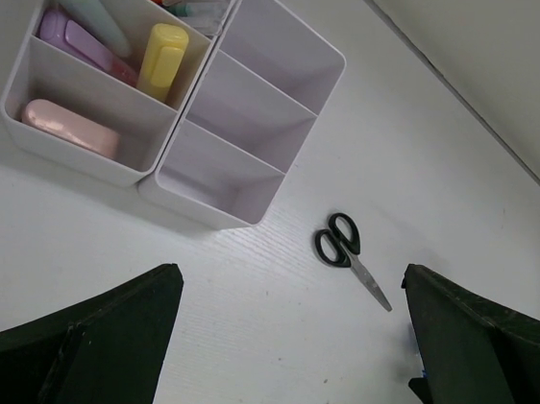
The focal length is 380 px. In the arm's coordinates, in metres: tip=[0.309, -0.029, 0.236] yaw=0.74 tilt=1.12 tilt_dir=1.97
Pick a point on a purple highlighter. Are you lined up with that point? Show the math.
Purple highlighter: at (79, 38)
Where the gripper would land if it went straight down: (155, 275)
Gap right in the picture: about -0.074 m
Gap up in the picture: about 0.149 m
Picture right, in the arm's axes = (cos(yaw), sin(yaw)) = (cos(0.74), sin(0.74)) = (0.738, 0.674)
Picture up, in the arm's axes = (-sin(yaw), cos(yaw)) = (-0.674, 0.738)
Move = gap right * picture right + gap up * picture up = -0.074 * (0.738, 0.674) + 0.149 * (-0.674, 0.738) = (-0.155, 0.060) m
Goal = tip + move = (0.309, -0.029) + (-0.155, 0.060) = (0.154, 0.031) m
Distance to move = sqrt((-0.155)^2 + 0.060^2) = 0.166 m
Lined up (within 0.02 m)? 0.166 >= 0.02, so no
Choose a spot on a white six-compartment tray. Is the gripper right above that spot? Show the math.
White six-compartment tray: at (204, 206)
Where the gripper would land if it went straight down: (155, 275)
Gap right in the picture: about 0.020 m
Gap up in the picture: about 0.055 m
Picture right, in the arm's axes = (cos(yaw), sin(yaw)) = (cos(0.74), sin(0.74)) = (0.738, 0.674)
Picture up, in the arm's axes = (-sin(yaw), cos(yaw)) = (-0.674, 0.738)
Move = gap right * picture right + gap up * picture up = 0.020 * (0.738, 0.674) + 0.055 * (-0.674, 0.738) = (-0.022, 0.054) m
Goal = tip + move = (0.309, -0.029) + (-0.022, 0.054) = (0.287, 0.025) m
Distance to move = sqrt((-0.022)^2 + 0.054^2) = 0.058 m
Lined up (within 0.02 m)? 0.058 >= 0.02, so no
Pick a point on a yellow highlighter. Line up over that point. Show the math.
Yellow highlighter: at (162, 60)
Where the gripper would land if it went straight down: (155, 275)
Gap right in the picture: about -0.028 m
Gap up in the picture: about 0.139 m
Picture right, in the arm's axes = (cos(yaw), sin(yaw)) = (cos(0.74), sin(0.74)) = (0.738, 0.674)
Picture up, in the arm's axes = (-sin(yaw), cos(yaw)) = (-0.674, 0.738)
Move = gap right * picture right + gap up * picture up = -0.028 * (0.738, 0.674) + 0.139 * (-0.674, 0.738) = (-0.114, 0.084) m
Goal = tip + move = (0.309, -0.029) + (-0.114, 0.084) = (0.195, 0.055) m
Distance to move = sqrt((-0.114)^2 + 0.084^2) = 0.142 m
Lined up before moving (within 0.02 m)? 0.142 >= 0.02, so no
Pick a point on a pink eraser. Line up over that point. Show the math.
Pink eraser: at (69, 128)
Where the gripper would land if it went straight down: (155, 275)
Gap right in the picture: about -0.075 m
Gap up in the picture: about 0.105 m
Picture right, in the arm's axes = (cos(yaw), sin(yaw)) = (cos(0.74), sin(0.74)) = (0.738, 0.674)
Picture up, in the arm's axes = (-sin(yaw), cos(yaw)) = (-0.674, 0.738)
Move = gap right * picture right + gap up * picture up = -0.075 * (0.738, 0.674) + 0.105 * (-0.674, 0.738) = (-0.126, 0.027) m
Goal = tip + move = (0.309, -0.029) + (-0.126, 0.027) = (0.183, -0.002) m
Distance to move = sqrt((-0.126)^2 + 0.027^2) = 0.129 m
Lined up before moving (within 0.02 m)? 0.129 >= 0.02, so no
